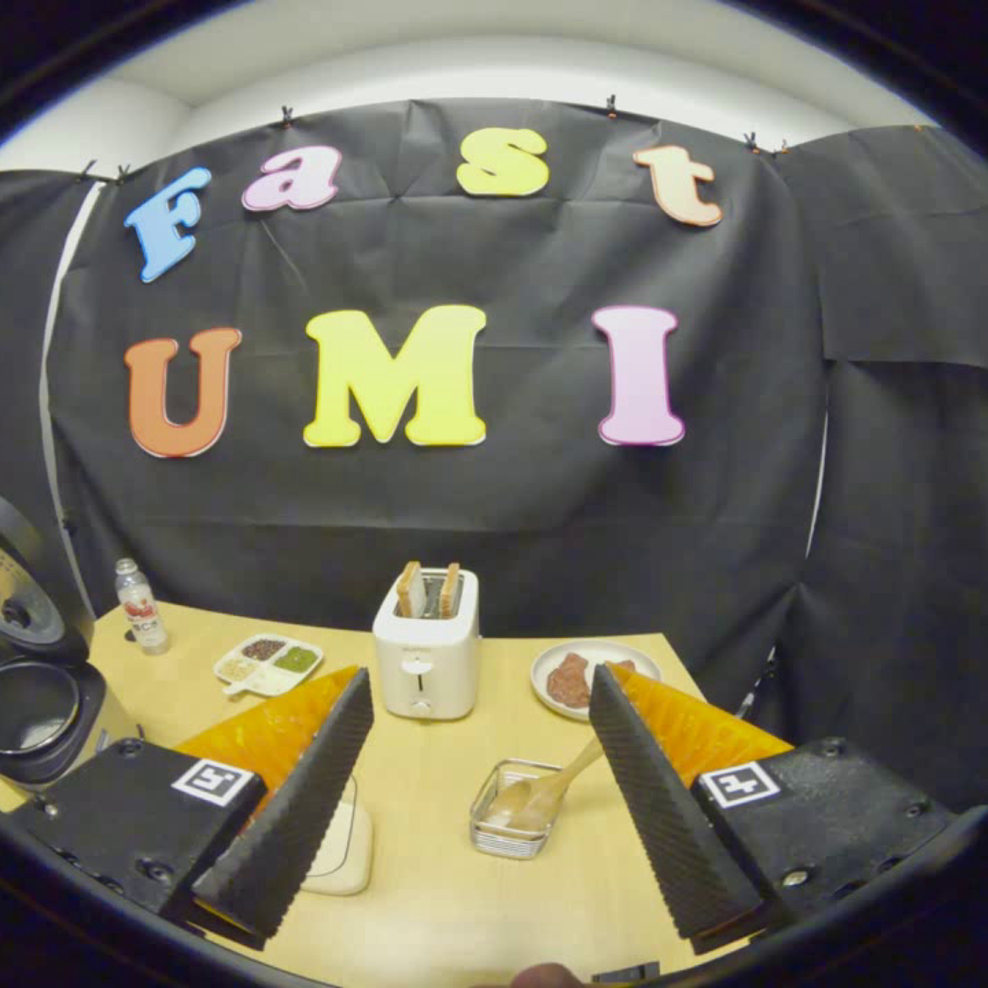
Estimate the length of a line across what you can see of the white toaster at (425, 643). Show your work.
Actual size ≈ 12.4 cm
Opposite edges: (376, 643), (478, 643)
Size in pixels = 478 - 376 = 102 px
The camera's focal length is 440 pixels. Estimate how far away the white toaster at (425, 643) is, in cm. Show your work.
Depth = focal length × actual size / size in pixels = 440 × 12.4 / 102 = 53.5 cm
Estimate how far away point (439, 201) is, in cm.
70.9
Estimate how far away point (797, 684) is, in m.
0.759
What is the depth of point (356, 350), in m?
0.779
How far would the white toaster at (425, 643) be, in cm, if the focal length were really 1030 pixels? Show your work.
Depth = focal length × actual size / size in pixels = 1030 × 12.4 / 102 = 125.2 cm
